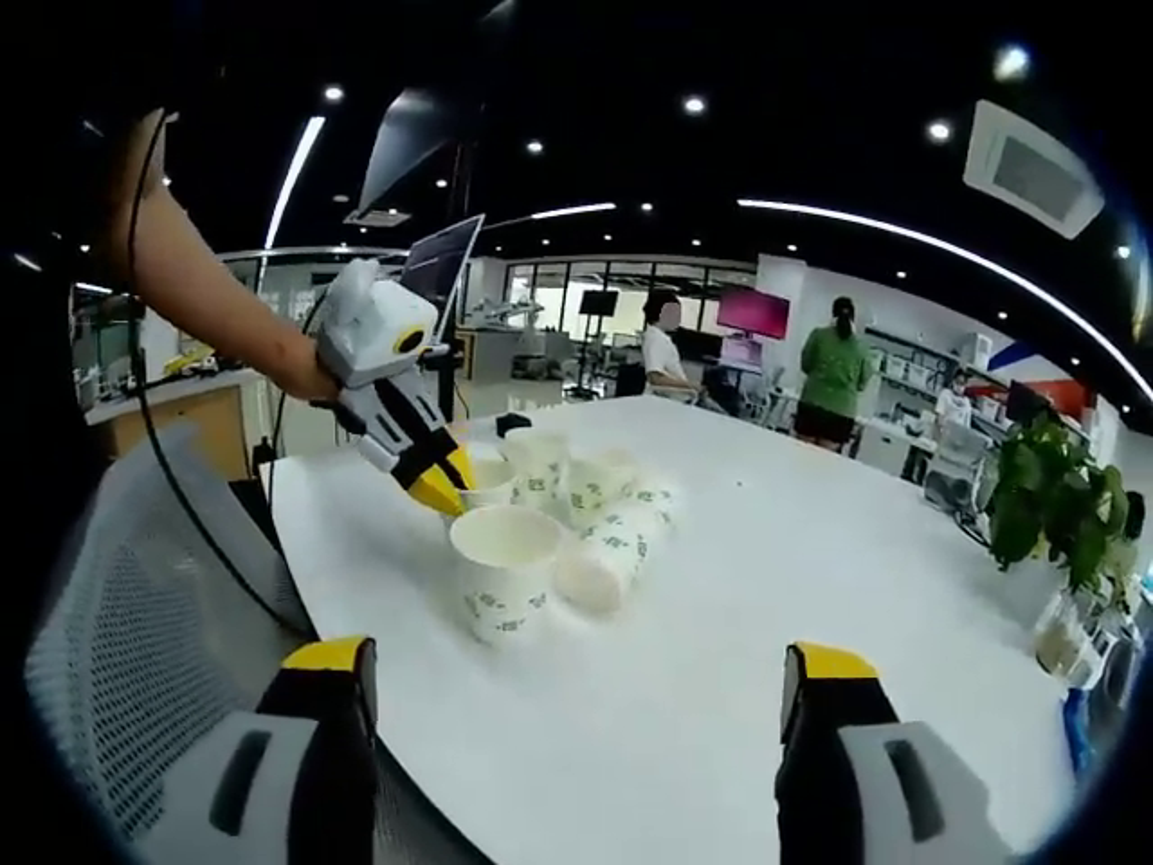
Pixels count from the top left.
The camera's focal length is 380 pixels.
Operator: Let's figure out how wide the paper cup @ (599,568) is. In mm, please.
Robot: 53 mm
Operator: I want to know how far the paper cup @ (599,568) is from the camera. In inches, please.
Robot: 10.7 in
